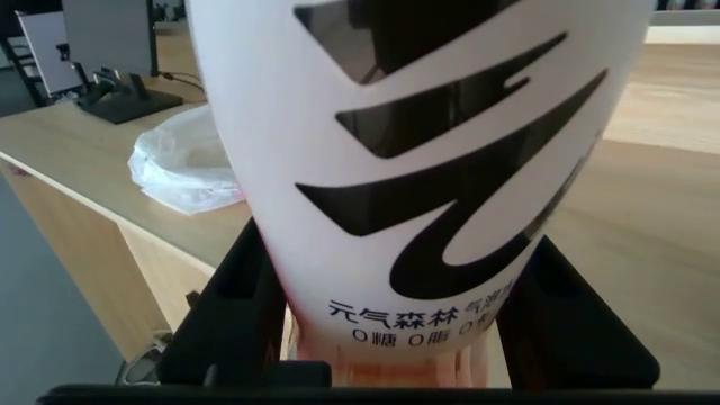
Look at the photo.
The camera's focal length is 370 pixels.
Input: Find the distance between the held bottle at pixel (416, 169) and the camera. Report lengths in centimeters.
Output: The depth is 5.3 centimeters.
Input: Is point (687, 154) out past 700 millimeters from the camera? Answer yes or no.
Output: No.
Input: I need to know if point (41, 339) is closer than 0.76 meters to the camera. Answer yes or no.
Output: No.
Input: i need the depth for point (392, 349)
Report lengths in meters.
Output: Around 0.083 meters.
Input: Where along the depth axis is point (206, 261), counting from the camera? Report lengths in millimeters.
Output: 401 millimeters.
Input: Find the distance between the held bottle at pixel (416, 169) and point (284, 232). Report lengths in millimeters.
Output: Looks like 28 millimeters.
